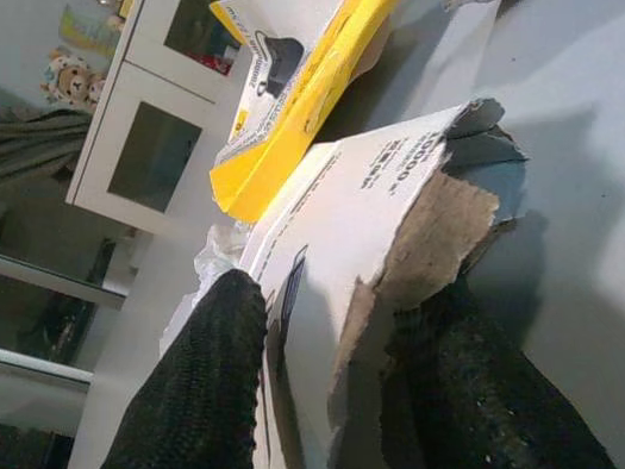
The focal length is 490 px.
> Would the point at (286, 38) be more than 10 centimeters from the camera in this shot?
Yes
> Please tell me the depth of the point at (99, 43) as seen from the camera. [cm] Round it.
121 centimeters
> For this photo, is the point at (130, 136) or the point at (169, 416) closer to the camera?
The point at (169, 416)
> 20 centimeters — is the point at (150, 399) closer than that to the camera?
Yes
